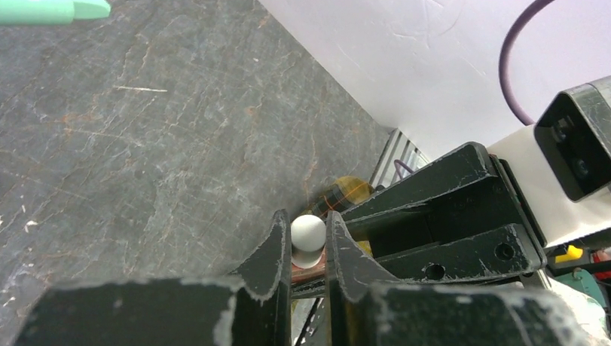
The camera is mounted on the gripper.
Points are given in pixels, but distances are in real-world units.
Point [355, 250] and point [417, 188] sit about 0.09 m from each other.
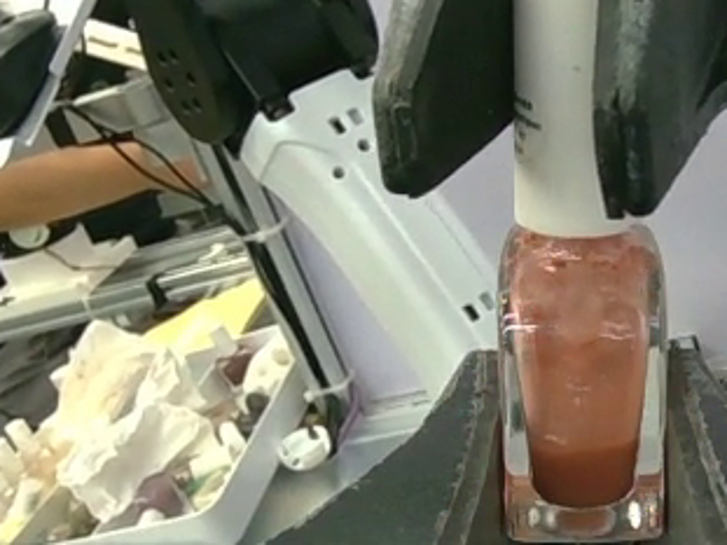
Point [662, 17] and point [683, 342] sit about 0.72 m from each other.
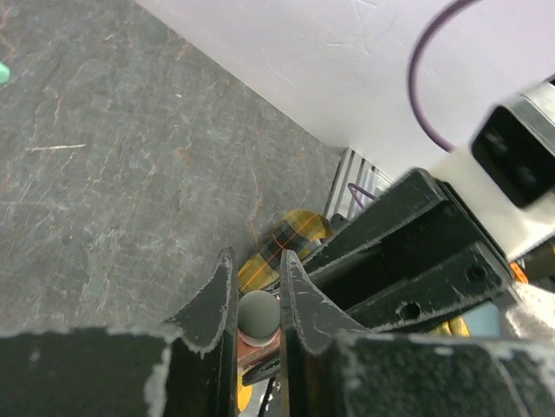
Point [415, 152] and point [221, 86] sit about 0.43 m from each other.
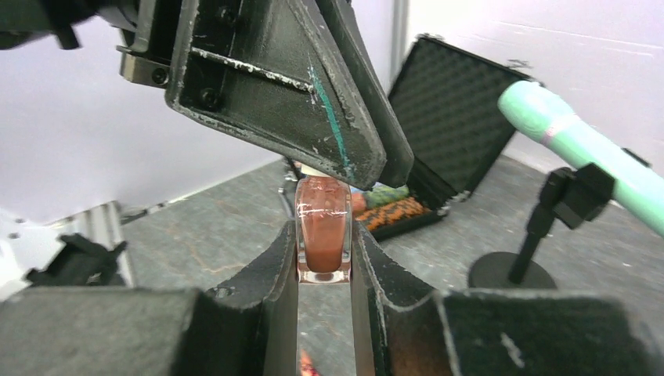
Point [597, 267] and point [370, 175] sit about 0.52 m from each other.
